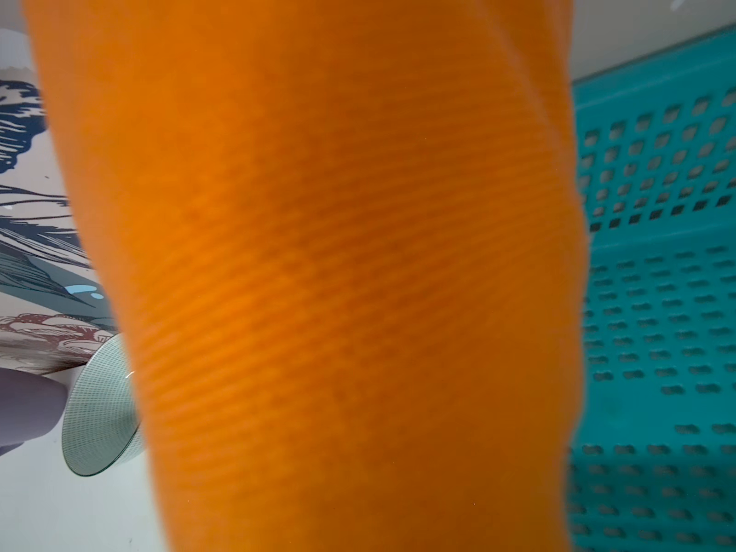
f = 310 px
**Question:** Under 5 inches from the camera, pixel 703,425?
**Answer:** No.

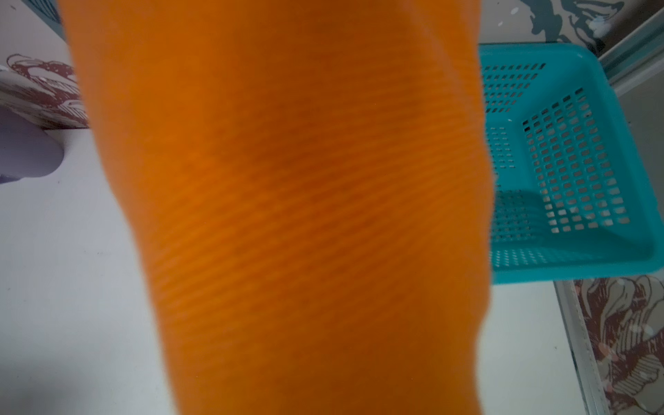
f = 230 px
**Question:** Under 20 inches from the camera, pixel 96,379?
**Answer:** Yes.

